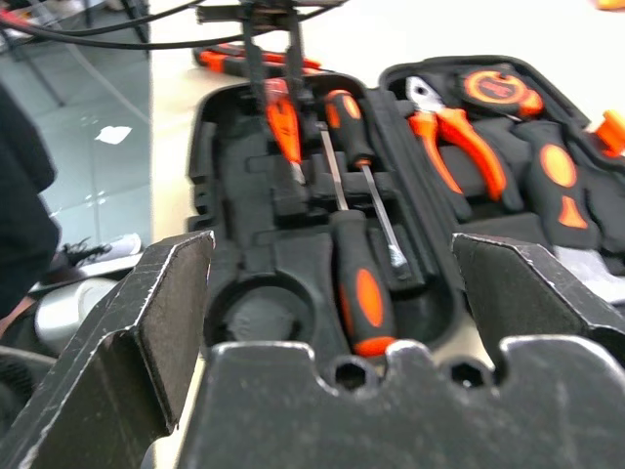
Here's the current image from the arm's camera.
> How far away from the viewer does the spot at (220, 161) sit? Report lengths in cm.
29.2 centimetres.
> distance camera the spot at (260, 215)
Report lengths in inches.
Its depth is about 10.4 inches.
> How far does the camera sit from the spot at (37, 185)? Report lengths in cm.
60.1 centimetres from the camera.
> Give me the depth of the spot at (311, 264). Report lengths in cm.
About 22.0 centimetres from the camera.
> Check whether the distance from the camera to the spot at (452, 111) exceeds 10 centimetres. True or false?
True.
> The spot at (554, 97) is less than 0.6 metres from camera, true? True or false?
True.
